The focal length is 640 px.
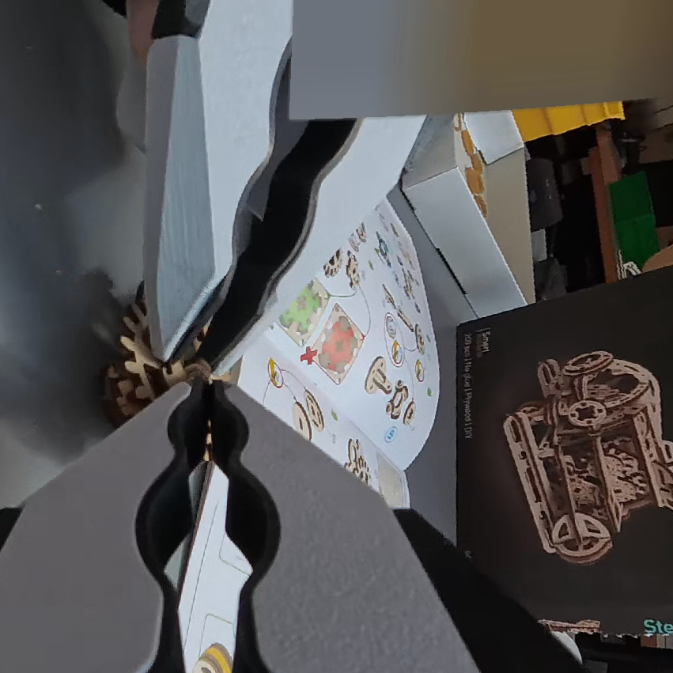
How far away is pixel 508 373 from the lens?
0.415 metres

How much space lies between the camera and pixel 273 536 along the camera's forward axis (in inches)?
3.47

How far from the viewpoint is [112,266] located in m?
0.175

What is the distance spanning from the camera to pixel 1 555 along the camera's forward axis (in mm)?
77

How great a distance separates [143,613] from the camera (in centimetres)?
7.1

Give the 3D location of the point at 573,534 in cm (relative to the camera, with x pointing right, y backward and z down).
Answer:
(11.7, -34.1, 10.4)

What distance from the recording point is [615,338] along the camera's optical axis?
395mm

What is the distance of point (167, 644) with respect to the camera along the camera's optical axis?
0.067 metres

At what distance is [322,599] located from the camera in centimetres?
7.7

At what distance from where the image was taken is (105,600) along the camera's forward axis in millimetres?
72
